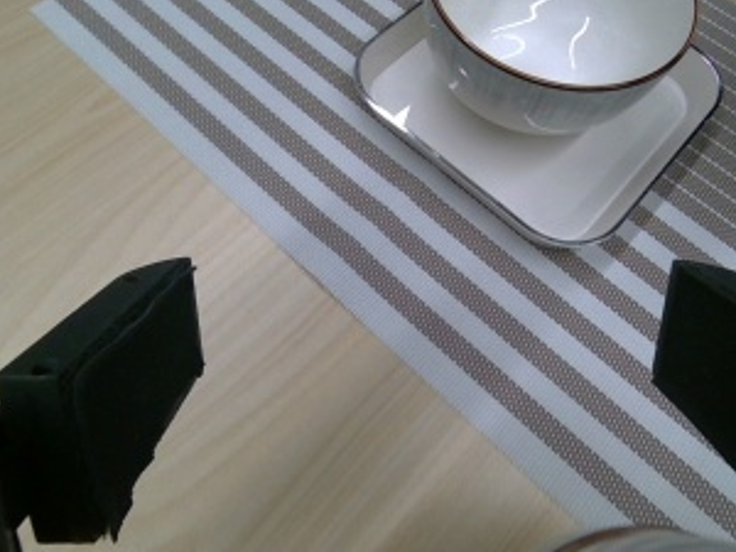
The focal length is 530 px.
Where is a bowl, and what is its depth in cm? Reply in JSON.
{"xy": [558, 38], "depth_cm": 25.7}
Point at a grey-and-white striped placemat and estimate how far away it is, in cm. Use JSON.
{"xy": [222, 42], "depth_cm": 29.0}
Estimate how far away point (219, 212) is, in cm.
25.1
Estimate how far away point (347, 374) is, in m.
0.225
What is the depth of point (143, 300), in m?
0.080
